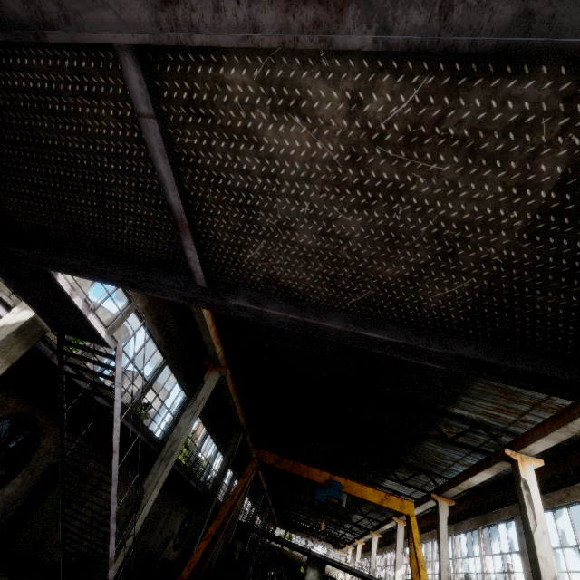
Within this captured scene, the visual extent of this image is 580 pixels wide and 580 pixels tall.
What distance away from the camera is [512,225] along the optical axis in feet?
5.32

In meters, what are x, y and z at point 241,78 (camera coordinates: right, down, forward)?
(-0.26, -1.12, 1.53)

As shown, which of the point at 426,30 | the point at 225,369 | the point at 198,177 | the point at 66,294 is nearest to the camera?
the point at 426,30

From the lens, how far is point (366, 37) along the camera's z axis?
45.0 inches

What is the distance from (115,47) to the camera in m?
1.54

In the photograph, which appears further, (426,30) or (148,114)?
(148,114)

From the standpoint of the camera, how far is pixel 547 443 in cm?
958

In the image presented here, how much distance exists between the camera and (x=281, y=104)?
156 centimetres

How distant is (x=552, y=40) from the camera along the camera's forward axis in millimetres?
1006

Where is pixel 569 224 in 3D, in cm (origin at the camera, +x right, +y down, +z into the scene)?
(148, -35, 153)

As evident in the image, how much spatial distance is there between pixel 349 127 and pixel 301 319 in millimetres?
1500

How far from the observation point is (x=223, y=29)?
1.32 meters

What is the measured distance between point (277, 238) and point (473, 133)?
132cm

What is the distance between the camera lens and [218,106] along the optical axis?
5.47 ft

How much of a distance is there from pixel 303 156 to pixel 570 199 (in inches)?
55.0

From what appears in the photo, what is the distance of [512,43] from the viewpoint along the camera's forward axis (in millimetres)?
1037

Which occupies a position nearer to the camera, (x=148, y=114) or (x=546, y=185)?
(x=546, y=185)

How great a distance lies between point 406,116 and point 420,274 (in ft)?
3.33

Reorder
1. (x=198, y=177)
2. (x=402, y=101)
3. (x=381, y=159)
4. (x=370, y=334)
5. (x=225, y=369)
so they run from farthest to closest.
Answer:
(x=225, y=369)
(x=370, y=334)
(x=198, y=177)
(x=381, y=159)
(x=402, y=101)

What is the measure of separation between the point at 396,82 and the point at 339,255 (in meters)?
1.07

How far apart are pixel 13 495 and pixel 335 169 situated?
12.5 m

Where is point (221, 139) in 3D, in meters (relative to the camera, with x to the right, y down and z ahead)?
(-0.42, -0.93, 1.79)

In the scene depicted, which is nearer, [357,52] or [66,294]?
[357,52]
